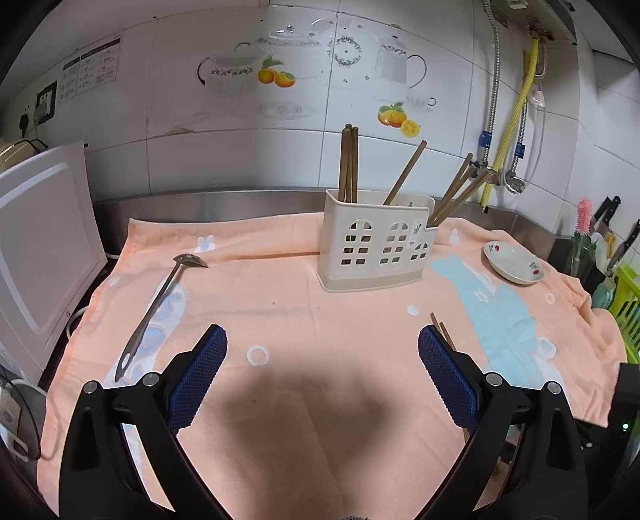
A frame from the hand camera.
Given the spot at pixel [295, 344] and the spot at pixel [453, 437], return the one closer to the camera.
spot at pixel [453, 437]

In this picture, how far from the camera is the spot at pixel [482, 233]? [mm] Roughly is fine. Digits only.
546

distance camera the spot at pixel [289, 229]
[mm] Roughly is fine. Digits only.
429

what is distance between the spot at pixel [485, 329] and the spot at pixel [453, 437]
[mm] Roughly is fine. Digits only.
203

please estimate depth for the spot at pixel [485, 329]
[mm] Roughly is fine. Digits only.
322

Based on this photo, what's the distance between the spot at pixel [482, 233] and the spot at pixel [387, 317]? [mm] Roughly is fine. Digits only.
415

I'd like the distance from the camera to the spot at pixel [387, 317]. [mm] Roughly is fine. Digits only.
338

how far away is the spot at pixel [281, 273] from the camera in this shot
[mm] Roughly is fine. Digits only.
397

